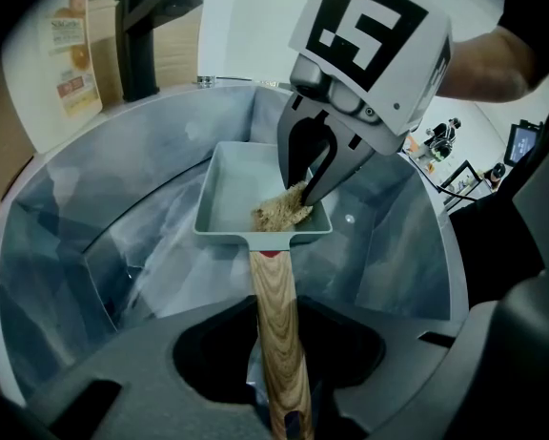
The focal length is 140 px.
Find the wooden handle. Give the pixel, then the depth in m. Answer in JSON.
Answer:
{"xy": [276, 337], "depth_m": 0.090}

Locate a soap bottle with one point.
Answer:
(66, 55)

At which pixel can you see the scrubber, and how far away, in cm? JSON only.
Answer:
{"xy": [276, 214], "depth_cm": 15.9}

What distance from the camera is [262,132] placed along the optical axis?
296mm

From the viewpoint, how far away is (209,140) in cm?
23.4

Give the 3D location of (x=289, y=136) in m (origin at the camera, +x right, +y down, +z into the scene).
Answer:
(0.015, -0.087, 0.138)

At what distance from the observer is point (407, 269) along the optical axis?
10.6 centimetres

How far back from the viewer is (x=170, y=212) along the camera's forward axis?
18.4 cm

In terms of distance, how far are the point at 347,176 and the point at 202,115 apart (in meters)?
0.23

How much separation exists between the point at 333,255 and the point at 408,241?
9.6cm

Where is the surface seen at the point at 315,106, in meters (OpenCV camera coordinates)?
(0.035, -0.099, 0.105)

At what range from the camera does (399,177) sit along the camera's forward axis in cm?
19.7

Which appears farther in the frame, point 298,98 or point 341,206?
point 341,206

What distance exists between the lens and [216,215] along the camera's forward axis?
192 millimetres

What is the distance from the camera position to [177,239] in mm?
164

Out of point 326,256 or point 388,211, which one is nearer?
point 326,256

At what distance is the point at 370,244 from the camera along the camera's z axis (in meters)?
0.21

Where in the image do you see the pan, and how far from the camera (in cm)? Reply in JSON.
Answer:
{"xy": [237, 189], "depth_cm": 22.8}

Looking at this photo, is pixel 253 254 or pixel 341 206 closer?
pixel 253 254

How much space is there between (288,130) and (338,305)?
159 mm

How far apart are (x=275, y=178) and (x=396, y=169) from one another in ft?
0.70
